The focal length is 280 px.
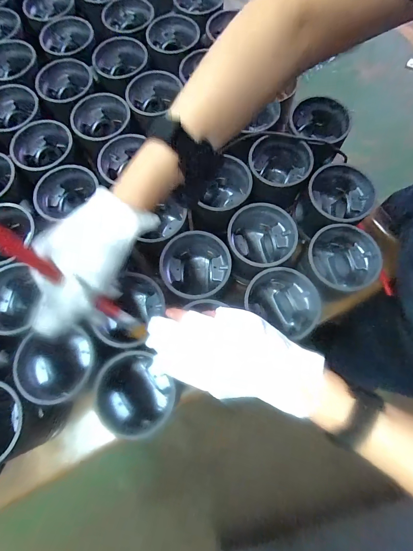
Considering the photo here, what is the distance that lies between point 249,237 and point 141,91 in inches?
12.55

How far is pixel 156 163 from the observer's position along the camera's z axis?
24.3 centimetres

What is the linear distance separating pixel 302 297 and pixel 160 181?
0.738 ft

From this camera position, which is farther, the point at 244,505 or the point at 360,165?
the point at 360,165

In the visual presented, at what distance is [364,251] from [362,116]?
1864 millimetres

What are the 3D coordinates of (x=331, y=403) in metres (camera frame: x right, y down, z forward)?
(0.125, 0.128, 0.278)

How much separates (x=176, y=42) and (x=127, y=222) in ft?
1.57

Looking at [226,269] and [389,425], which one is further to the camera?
[226,269]

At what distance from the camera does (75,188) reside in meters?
0.44

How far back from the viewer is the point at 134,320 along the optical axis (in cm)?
32.4

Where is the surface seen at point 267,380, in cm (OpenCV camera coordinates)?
(6.7, 11.4, 30.4)

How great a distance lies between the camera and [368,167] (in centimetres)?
201.9

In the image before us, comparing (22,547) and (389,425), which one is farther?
(22,547)

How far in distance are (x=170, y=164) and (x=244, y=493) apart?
4.934 ft

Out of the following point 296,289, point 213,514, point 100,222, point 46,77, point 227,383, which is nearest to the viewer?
point 100,222

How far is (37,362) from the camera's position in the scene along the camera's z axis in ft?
1.12

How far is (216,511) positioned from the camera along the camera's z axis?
1181 mm

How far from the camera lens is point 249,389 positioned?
30.5 cm

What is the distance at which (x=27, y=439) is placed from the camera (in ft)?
1.13

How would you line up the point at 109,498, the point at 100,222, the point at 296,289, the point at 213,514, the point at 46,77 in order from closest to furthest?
1. the point at 100,222
2. the point at 296,289
3. the point at 46,77
4. the point at 213,514
5. the point at 109,498

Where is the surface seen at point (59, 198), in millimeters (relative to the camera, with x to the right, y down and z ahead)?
(-218, -114, 415)

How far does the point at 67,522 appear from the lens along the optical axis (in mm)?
1291

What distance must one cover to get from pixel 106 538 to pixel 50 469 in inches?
52.03
